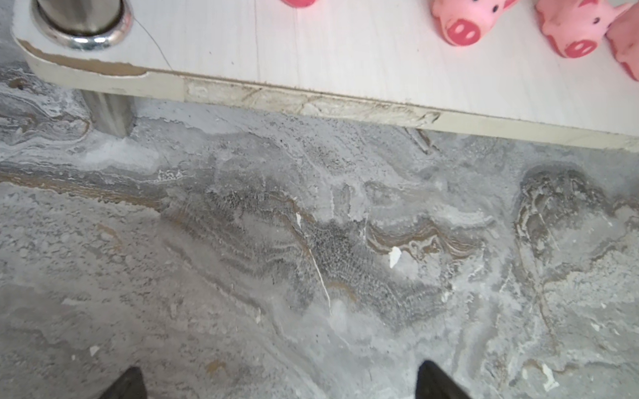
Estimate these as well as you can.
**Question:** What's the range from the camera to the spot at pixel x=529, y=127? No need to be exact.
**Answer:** Maybe 19 cm.

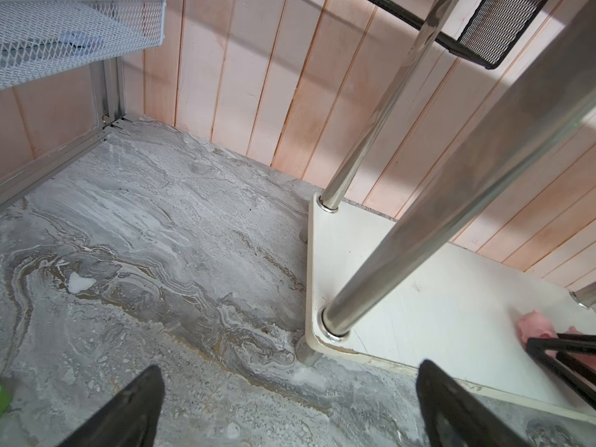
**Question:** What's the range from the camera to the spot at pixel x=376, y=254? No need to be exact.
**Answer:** Maybe 16 cm.

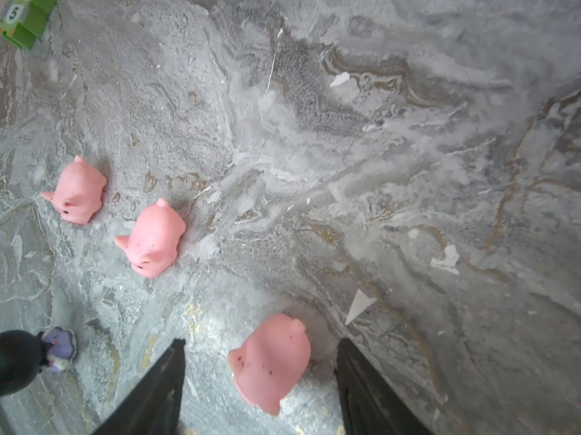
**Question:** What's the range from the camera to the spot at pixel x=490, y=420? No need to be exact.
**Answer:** Maybe 12 cm.

